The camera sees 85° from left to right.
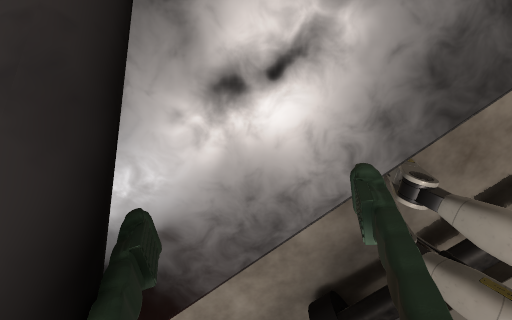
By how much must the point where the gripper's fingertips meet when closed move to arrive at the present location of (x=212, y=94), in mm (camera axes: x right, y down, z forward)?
(-69, -137, 280)

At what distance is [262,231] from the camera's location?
54.7 centimetres

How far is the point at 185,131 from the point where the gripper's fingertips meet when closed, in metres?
0.332

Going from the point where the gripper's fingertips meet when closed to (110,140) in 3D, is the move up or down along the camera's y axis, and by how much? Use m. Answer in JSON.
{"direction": "up", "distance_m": 0.040}

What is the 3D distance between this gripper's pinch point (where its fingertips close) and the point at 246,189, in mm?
342

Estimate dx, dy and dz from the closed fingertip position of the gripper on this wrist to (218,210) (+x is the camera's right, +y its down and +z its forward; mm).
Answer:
(-69, 65, 354)

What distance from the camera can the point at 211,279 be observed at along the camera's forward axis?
58.4 cm

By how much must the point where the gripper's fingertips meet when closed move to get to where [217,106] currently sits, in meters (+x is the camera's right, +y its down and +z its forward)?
(-0.062, -0.119, 0.287)

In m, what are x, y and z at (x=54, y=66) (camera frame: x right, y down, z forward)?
(-0.085, -0.040, 0.118)

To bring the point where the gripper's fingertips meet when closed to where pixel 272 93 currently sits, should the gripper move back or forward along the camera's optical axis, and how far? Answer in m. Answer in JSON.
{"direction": "forward", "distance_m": 0.283}

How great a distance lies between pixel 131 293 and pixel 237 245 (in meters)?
0.452

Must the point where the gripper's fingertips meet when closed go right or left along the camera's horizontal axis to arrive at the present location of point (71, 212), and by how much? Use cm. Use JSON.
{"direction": "left", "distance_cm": 6.6}

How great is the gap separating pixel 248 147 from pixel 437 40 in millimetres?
345

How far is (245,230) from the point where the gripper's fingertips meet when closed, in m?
0.387

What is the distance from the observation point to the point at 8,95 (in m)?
0.103

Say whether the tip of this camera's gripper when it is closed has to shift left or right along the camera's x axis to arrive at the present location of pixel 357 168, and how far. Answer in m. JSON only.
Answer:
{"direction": "right", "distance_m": 0.060}

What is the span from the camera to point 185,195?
1.690 ft

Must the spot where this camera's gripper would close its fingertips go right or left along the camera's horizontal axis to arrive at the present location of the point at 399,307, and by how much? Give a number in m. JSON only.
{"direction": "right", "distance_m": 0.047}

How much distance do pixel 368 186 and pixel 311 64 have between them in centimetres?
34.2

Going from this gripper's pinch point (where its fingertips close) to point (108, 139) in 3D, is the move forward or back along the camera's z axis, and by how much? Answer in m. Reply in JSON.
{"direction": "back", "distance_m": 0.041}
